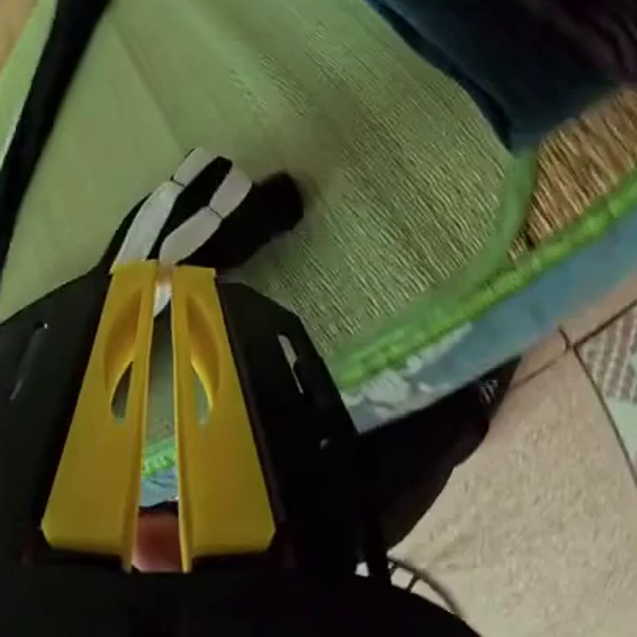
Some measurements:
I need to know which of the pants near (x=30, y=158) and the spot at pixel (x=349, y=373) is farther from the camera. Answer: the pants near (x=30, y=158)
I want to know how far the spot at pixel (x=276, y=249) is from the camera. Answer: 0.304 m
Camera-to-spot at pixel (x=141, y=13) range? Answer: 0.376 m
